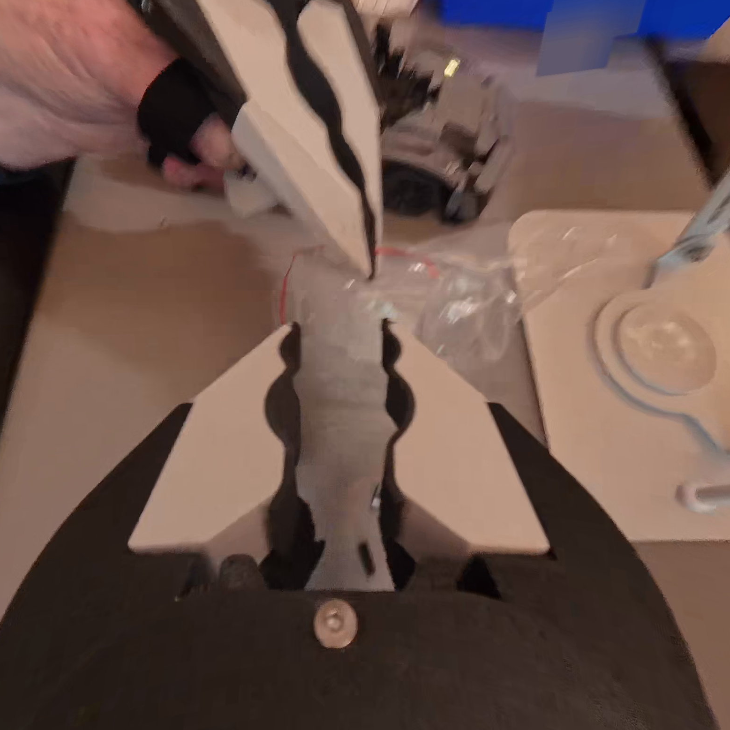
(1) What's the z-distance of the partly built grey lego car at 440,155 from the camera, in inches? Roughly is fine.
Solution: 10 in
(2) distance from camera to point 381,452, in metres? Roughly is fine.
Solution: 0.23 m
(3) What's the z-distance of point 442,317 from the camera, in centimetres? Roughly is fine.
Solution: 25 cm
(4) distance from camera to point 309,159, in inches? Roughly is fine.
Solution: 5 in
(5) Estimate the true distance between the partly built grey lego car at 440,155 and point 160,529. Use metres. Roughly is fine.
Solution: 0.26 m
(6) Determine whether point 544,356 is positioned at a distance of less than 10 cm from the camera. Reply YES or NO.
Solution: NO
